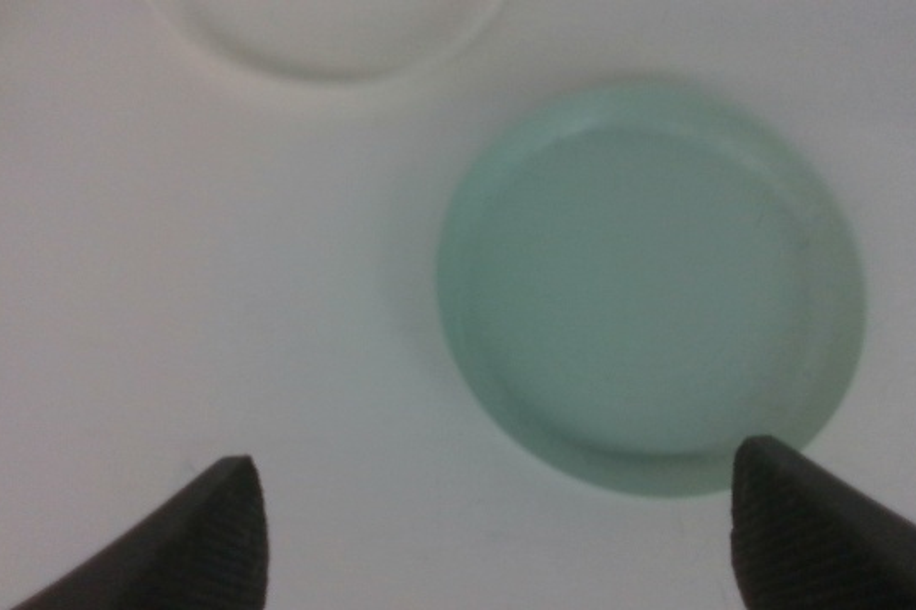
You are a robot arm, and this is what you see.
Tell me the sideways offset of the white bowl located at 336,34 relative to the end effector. Left 2.9 in.
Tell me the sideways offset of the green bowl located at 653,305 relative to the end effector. Right 3.0 in.
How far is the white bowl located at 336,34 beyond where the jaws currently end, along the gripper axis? 11.7 in.
